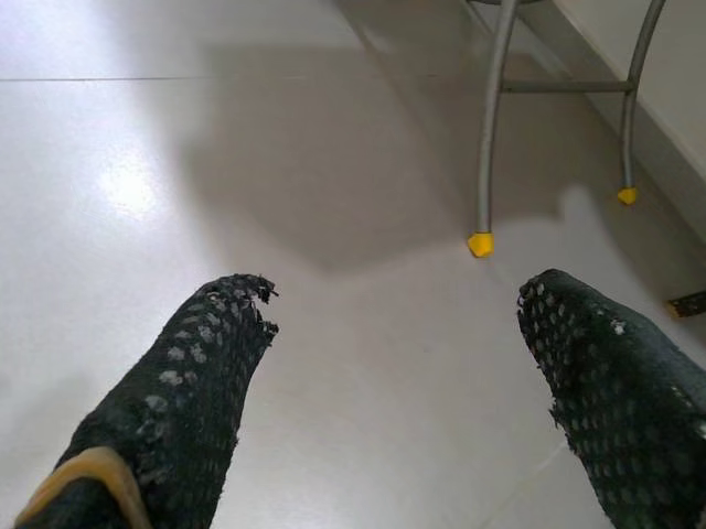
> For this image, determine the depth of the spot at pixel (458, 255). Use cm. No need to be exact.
Around 64 centimeters.
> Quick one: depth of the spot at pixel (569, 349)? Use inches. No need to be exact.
It's roughly 3 inches from the lens.
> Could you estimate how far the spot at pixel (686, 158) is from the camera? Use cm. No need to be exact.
I'd estimate 98 centimeters.
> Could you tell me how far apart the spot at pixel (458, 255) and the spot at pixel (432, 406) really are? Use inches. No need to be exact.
~9 inches
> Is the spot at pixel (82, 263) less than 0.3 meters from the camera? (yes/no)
no
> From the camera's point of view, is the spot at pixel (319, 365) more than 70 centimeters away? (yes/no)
no
